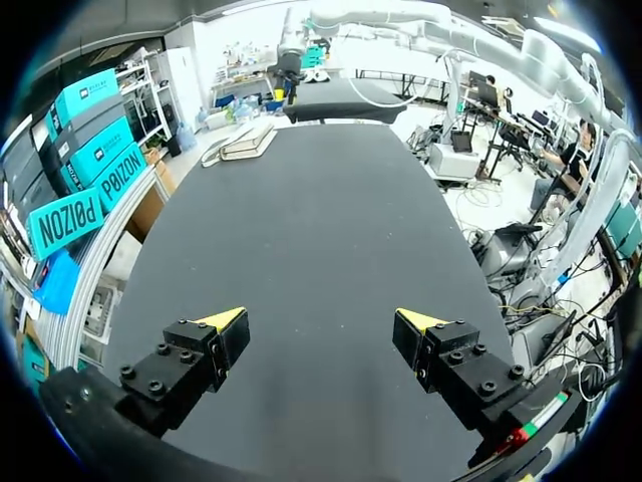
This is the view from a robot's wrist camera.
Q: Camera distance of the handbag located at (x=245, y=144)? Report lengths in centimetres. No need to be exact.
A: About 56 centimetres.
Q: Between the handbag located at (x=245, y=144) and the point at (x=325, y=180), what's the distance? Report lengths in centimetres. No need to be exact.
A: About 29 centimetres.
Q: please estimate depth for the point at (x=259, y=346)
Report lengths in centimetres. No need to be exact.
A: About 24 centimetres.
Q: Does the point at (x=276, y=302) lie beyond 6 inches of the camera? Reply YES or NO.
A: YES.
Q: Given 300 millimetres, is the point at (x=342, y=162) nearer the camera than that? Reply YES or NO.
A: NO.
